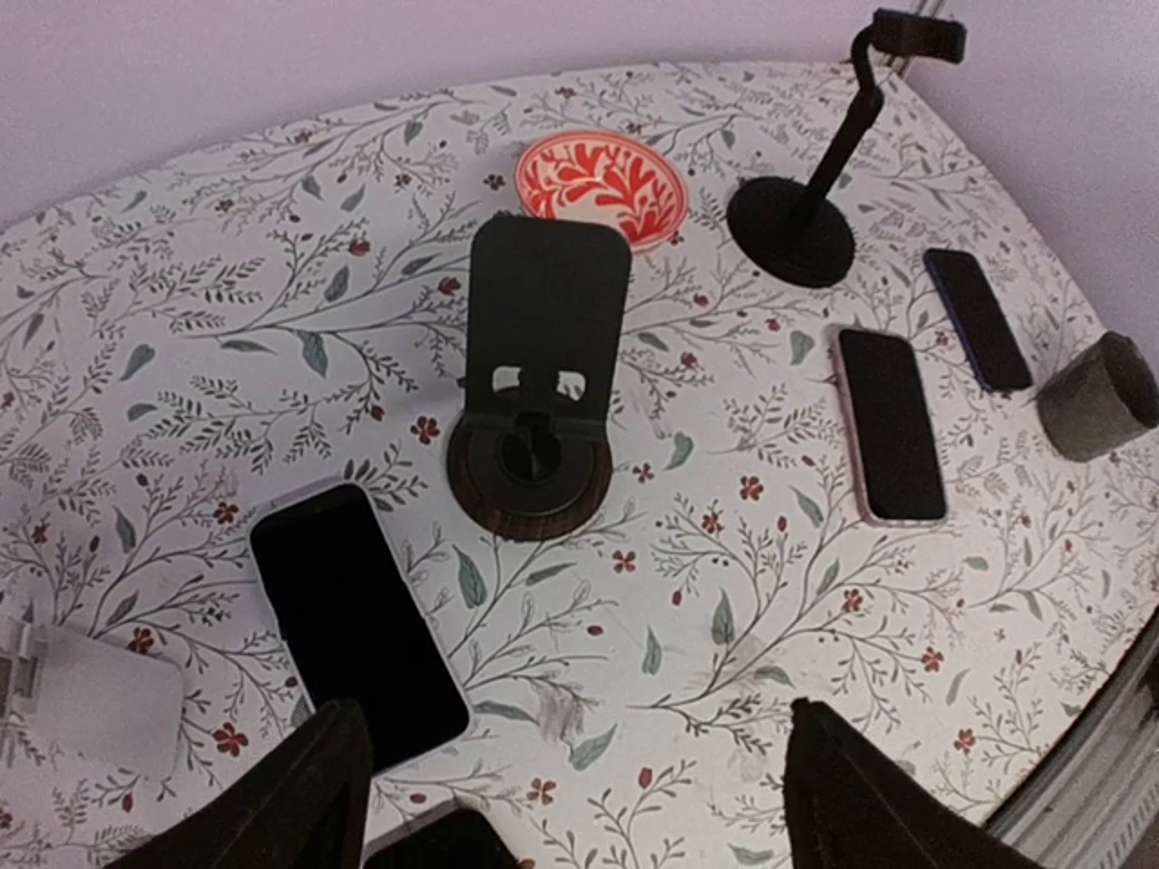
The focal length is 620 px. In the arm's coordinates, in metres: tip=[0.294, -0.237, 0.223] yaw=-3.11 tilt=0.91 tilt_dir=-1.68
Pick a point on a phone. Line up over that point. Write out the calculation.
Phone: at (354, 616)
Spot straight below the gripper: (504, 715)
Error right in the image ≈ -0.078 m
Error up in the image ≈ 0.045 m
Image right, in the arm's axes = (cos(yaw), sin(yaw)) = (cos(-3.11), sin(-3.11)) = (-1.000, -0.032)
Image up, in the arm's axes = (-sin(yaw), cos(yaw)) = (0.032, -1.000)
Move = error right × image right + error up × image up = -0.078 × (-1.000, -0.032) + 0.045 × (0.032, -1.000) = (0.079, -0.043) m
Target = tip + move = (0.294, -0.237) + (0.079, -0.043) = (0.373, -0.280) m
Distance to move = √(0.079² + (-0.043)²) = 0.090 m
Lined up already (within 0.02 m)? 0.090 ≥ 0.02, so no
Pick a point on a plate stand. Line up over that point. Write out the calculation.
Plate stand: at (544, 326)
Spot straight below the gripper: (504, 715)
Error right in the image ≈ 0.007 m
Error up in the image ≈ 0.162 m
Image right, in the arm's axes = (cos(yaw), sin(yaw)) = (cos(-3.11), sin(-3.11)) = (-1.000, -0.032)
Image up, in the arm's axes = (-sin(yaw), cos(yaw)) = (0.032, -1.000)
Move = error right × image right + error up × image up = 0.007 × (-1.000, -0.032) + 0.162 × (0.032, -1.000) = (-0.002, -0.162) m
Target = tip + move = (0.294, -0.237) + (-0.002, -0.162) = (0.292, -0.399) m
Distance to move = √((-0.002)² + (-0.162)²) = 0.162 m
Lined up already (within 0.02 m)? 0.162 ≥ 0.02, so no
